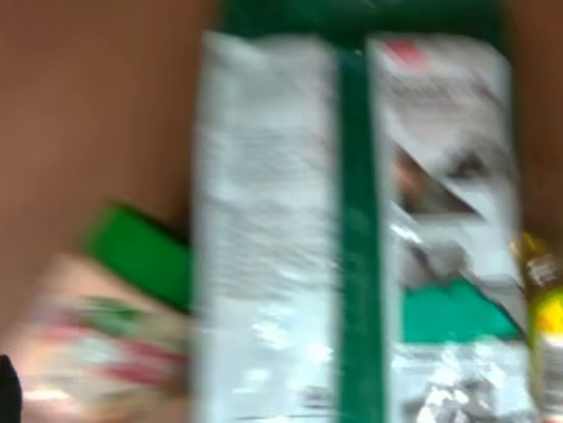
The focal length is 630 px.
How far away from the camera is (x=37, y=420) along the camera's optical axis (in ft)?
1.063

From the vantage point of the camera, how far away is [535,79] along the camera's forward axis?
30.0 centimetres

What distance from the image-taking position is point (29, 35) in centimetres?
37.0

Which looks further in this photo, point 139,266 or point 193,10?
point 193,10

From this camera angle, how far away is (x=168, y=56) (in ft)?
1.140

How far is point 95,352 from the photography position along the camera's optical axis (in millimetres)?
282

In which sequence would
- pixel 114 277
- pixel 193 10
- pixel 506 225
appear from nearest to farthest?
pixel 506 225 → pixel 114 277 → pixel 193 10

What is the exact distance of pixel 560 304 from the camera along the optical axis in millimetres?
240

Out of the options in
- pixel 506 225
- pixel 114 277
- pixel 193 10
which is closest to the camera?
pixel 506 225

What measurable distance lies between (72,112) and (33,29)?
0.062 meters

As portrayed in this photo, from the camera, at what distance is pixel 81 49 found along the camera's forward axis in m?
0.361

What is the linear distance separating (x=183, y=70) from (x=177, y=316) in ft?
0.454

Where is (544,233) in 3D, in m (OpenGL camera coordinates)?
(0.123, -0.010, -0.286)

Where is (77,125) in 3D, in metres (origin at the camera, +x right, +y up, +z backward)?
(-0.113, 0.048, -0.351)

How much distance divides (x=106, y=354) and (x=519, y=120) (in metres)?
0.221

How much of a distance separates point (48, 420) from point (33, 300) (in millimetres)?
60

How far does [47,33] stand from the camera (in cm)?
36.8

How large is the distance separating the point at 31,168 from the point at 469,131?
9.31 inches

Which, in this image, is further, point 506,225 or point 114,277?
point 114,277

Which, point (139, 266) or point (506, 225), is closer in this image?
point (506, 225)

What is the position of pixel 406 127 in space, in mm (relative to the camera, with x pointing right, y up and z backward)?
(55, 37, -271)

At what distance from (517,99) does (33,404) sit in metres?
0.285

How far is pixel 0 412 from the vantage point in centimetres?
9.5
